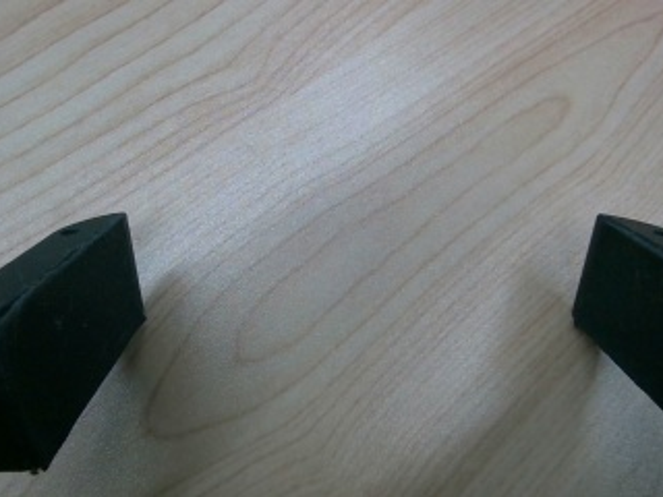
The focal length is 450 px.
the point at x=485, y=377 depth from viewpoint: 9.1 cm
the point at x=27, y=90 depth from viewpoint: 11.6 cm
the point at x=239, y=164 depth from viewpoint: 10.9 cm
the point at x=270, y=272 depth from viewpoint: 9.9 cm
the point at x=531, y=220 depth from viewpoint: 10.4 cm
